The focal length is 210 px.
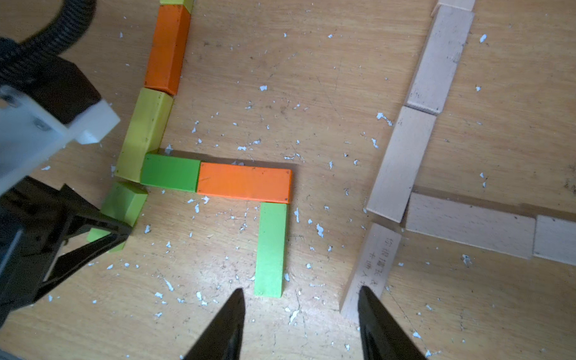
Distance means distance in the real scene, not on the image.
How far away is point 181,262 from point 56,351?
0.156 metres

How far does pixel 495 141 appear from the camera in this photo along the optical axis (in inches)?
6.84

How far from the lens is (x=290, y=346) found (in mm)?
186

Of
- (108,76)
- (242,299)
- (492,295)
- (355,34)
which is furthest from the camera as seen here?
(108,76)

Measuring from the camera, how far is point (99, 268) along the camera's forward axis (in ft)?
0.746

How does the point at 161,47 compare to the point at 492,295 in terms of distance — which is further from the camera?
the point at 161,47

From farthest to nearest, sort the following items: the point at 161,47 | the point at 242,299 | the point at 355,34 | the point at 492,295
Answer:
the point at 161,47
the point at 355,34
the point at 492,295
the point at 242,299

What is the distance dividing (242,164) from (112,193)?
13.3cm

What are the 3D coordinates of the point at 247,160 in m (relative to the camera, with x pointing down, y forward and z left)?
(-0.018, 0.213, 0.040)

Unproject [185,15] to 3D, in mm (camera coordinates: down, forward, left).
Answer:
(-166, 233, 112)

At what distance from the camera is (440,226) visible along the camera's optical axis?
0.163 meters

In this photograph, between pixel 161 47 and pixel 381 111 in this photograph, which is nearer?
pixel 381 111

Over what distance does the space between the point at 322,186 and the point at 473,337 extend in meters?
0.163

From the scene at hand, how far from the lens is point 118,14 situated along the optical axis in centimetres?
26.1

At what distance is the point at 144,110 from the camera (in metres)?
0.222

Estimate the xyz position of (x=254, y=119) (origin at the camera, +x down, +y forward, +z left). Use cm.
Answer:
(-5.8, 21.6, 3.4)

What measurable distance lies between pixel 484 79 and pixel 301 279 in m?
0.234

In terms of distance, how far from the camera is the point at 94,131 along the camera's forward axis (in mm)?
153

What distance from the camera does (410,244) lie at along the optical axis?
178mm

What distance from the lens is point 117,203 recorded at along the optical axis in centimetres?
21.5

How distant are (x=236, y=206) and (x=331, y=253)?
0.099m

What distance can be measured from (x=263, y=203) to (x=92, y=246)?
0.477 ft
